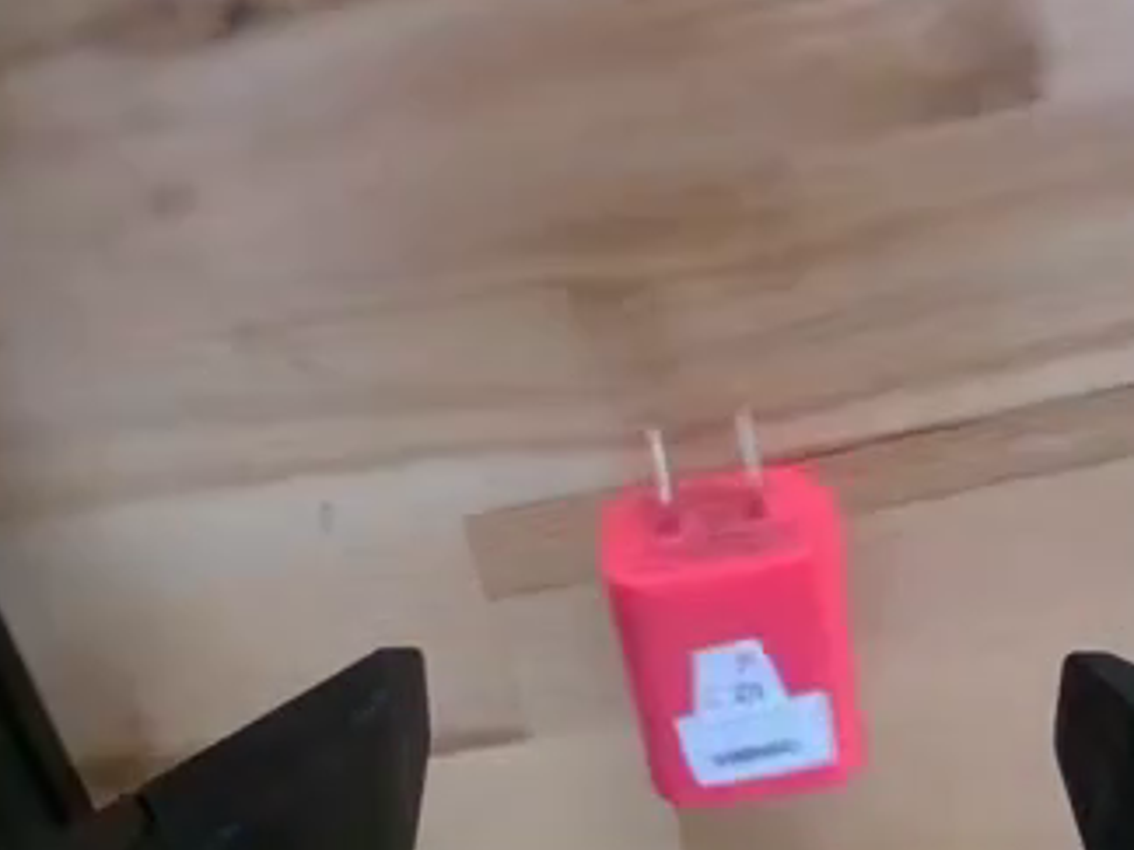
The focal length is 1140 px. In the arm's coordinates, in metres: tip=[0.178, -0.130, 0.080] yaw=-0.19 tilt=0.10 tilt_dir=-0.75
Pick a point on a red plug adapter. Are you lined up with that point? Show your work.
Red plug adapter: at (726, 631)
Spot straight below the gripper: (654, 443)
Error right in the image ≈ 0.007 m
Error up in the image ≈ -0.014 m
Image right, in the arm's axes = (cos(yaw), sin(yaw)) = (cos(-0.19), sin(-0.19)) = (0.982, -0.189)
Image up, in the arm's axes = (-sin(yaw), cos(yaw)) = (0.189, 0.982)
Move = error right * image right + error up * image up = 0.007 * (0.982, -0.189) + (-0.014) * (0.189, 0.982) = (0.004, -0.015) m
New position = tip + move = (0.178, -0.130) + (0.004, -0.015) = (0.182, -0.145) m
Length of the move = sqrt(0.004^2 + (-0.015)^2) = 0.016 m
Lined up (within 0.02 m)? 0.016 < 0.02, so yes
